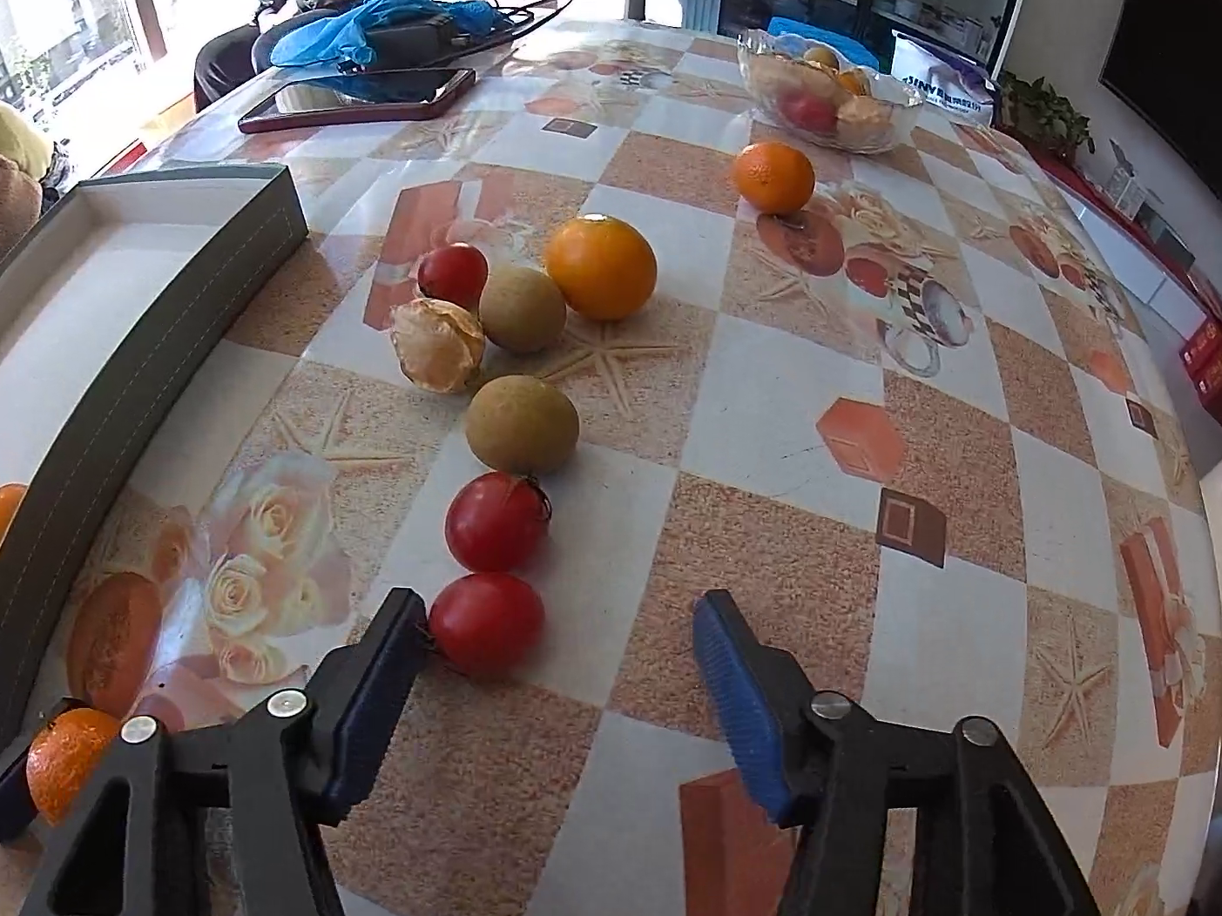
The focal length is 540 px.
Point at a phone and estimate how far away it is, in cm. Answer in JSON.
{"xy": [386, 95], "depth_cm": 27.0}
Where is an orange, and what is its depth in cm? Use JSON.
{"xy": [598, 259], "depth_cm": 14.8}
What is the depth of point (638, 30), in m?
0.374
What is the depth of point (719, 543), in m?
0.132
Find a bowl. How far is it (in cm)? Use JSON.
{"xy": [797, 95], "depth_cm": 23.1}
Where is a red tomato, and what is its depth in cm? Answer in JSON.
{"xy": [488, 617], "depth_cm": 10.4}
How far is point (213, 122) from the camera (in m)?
0.290
